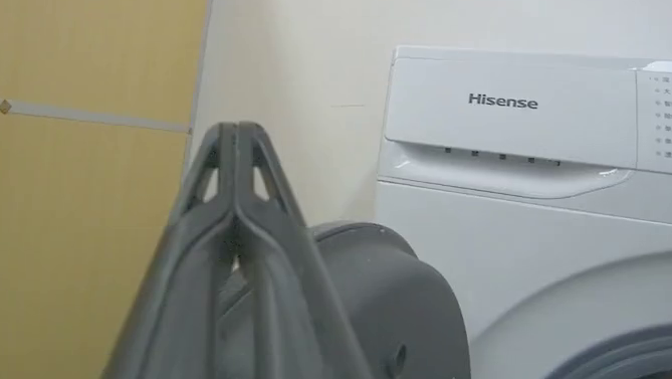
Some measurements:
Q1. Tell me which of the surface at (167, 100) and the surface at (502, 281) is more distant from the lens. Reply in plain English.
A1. Out of the surface at (167, 100) and the surface at (502, 281), the one further from the camera is the surface at (167, 100).

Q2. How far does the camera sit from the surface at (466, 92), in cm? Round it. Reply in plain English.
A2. Relative to the camera, the surface at (466, 92) sits at a depth of 48 centimetres.

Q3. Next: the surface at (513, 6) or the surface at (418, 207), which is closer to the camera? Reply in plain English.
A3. Between the surface at (513, 6) and the surface at (418, 207), the one that comes first in depth is the surface at (418, 207).

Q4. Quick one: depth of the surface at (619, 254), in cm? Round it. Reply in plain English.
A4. In this image, the depth of the surface at (619, 254) is roughly 45 centimetres.

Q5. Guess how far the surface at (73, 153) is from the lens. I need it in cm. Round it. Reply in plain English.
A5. From the viewpoint of this photo, the surface at (73, 153) is 78 centimetres away.

